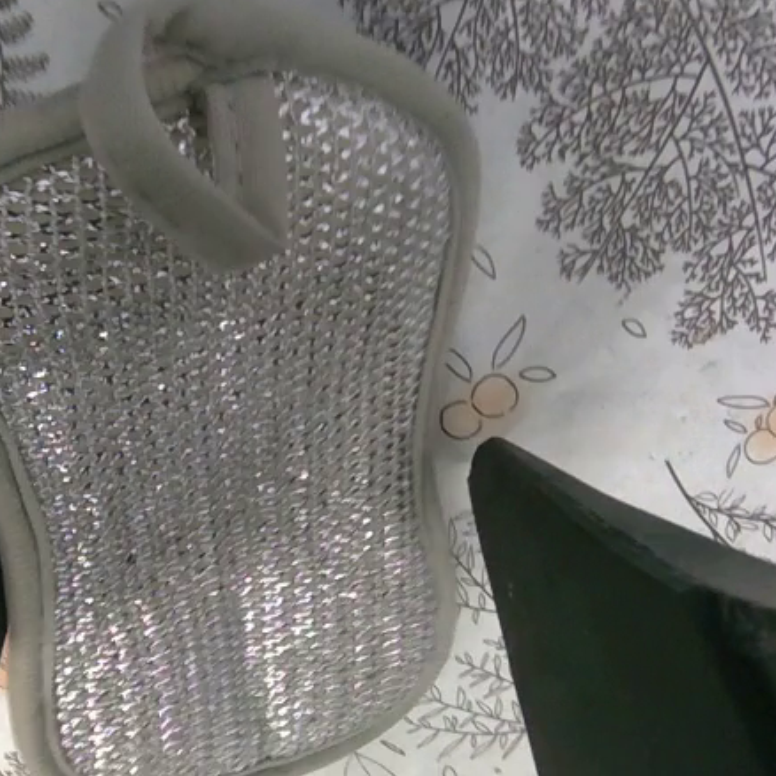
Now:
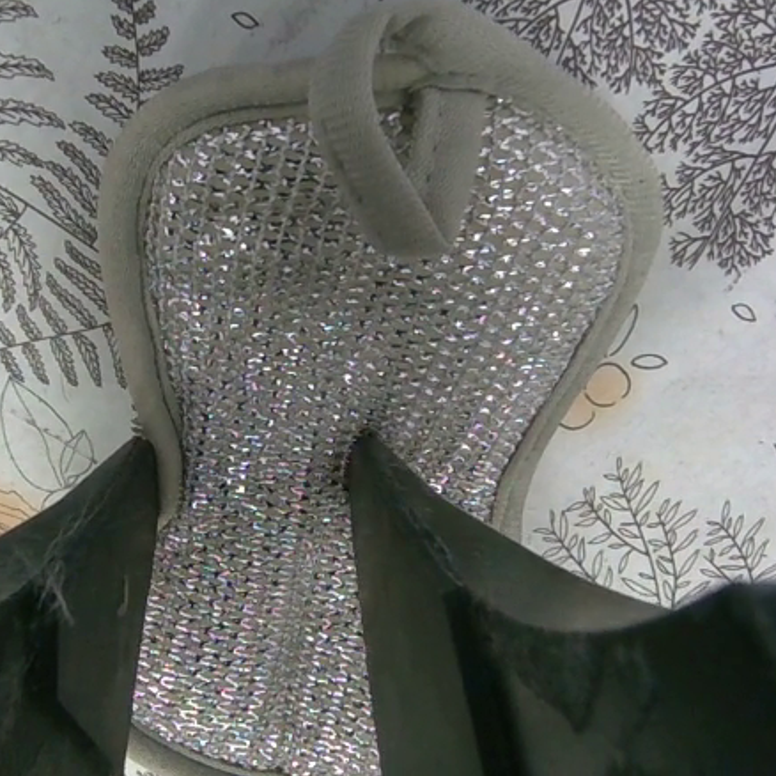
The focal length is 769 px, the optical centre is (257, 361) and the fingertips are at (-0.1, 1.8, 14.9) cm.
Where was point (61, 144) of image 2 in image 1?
out of view
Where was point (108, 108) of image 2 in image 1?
out of view
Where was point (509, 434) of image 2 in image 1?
[390, 444]
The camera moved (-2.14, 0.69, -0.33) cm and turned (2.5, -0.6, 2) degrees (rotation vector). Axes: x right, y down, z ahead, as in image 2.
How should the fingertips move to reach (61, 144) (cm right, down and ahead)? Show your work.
Match in image 1: out of view, so can't triangulate
Depth ≈ 13.2 cm
Right of the camera = (x - centre x) * depth / focal length = (61 - 257) * 13.2 / 769 = -3.4 cm
Down from the camera = (y - centre y) * depth / focal length = (144 - 361) * 13.2 / 769 = -3.7 cm
From the fingertips = (right, down, depth) - fingertips = (-3.4, -3.7, 13.2) - (-0.1, 1.8, 14.9) = (-3.3, -5.5, -1.7) cm
Would closing now pinch that exact spot? no
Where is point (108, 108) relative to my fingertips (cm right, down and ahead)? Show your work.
Match in image 1: out of view, so can't triangulate
Depth ≈ 13.0 cm
Right of the camera = (x - centre x) * depth / focal length = (108 - 257) * 13.0 / 769 = -2.5 cm
Down from the camera = (y - centre y) * depth / focal length = (108 - 361) * 13.0 / 769 = -4.3 cm
From the fingertips = (right, down, depth) - fingertips = (-2.5, -4.3, 13.0) - (-0.1, 1.8, 14.9) = (-2.4, -6.1, -1.9) cm
Would closing now pinch that exact spot? no
